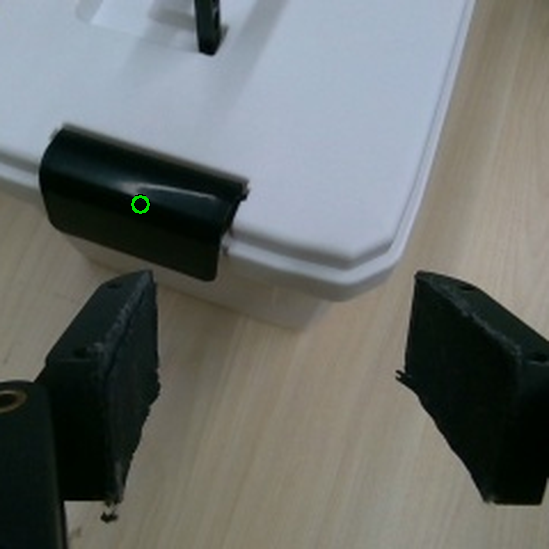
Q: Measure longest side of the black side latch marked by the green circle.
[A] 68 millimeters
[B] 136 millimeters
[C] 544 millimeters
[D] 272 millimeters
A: A
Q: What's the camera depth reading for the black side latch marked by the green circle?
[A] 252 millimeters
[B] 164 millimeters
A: B
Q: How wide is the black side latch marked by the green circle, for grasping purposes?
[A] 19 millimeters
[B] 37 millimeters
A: B
